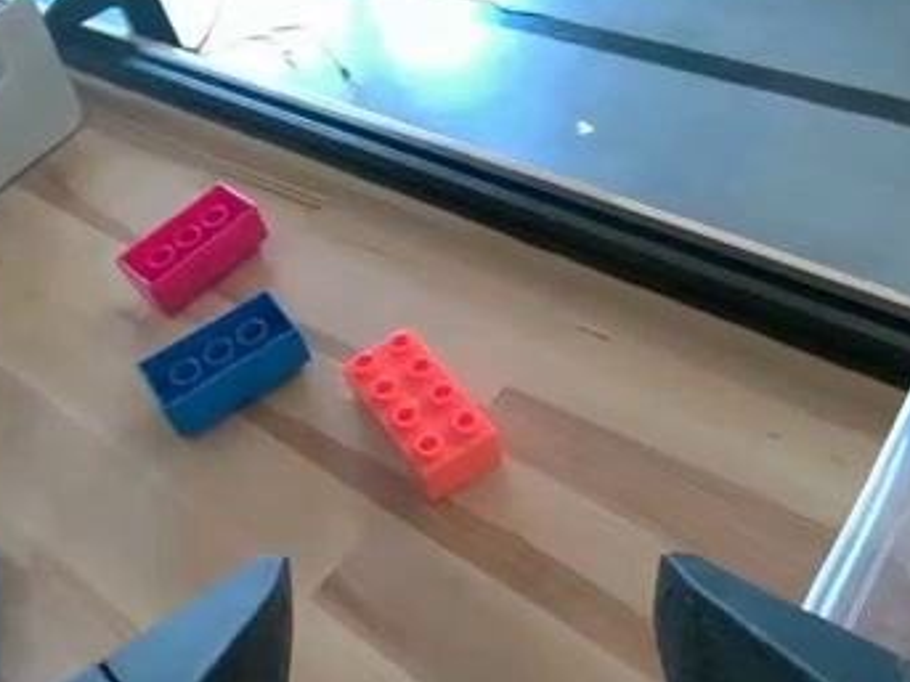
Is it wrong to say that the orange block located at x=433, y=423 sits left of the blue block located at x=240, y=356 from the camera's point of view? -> Yes.
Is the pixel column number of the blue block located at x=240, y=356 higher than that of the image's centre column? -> No.
